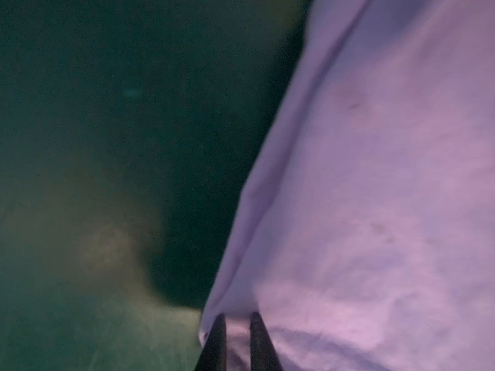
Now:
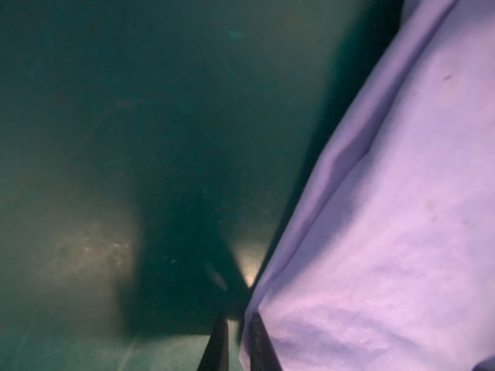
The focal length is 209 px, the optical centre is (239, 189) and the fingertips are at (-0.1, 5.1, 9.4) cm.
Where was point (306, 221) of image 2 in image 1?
[237, 251]
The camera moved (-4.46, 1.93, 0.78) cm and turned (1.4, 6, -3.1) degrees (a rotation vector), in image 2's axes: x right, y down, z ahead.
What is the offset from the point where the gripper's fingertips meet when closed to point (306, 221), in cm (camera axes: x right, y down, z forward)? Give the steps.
In image 1: (237, 251)
Lens distortion: small
With the camera's turn undone = (237, 251) rotated by (-1.4, -6, 3.1) degrees = (211, 256)
Parallax in x = 211 − 306 = -95 px
Pixels from centre = 211 − 239 = -28 px
Depth = (focal length × move right − pixels from centre × move ahead) ÷ parallax = (209 × (-4.46) − (-28) × 0.78) ÷ (-95) = (-932.14 − (-21.84)) ÷ (-95) = -910.3 ÷ (-95) = 9.6 cm
Right of the camera = (x − centre x) × depth ÷ focal length = (306 − 239) × 9.6 ÷ 209 = 3.1 cm
Down from the camera = (y − centre y) × depth ÷ focal length = (221 − 189) × 9.6 ÷ 209 = 1.5 cm
Offset = (right, down, depth) − fingertips = (3.1, 1.5, 9.6) − (-0.1, 5.1, 9.4) = (3.2, -3.6, 0.2) cm
Would the fingertips close on that exact spot? no
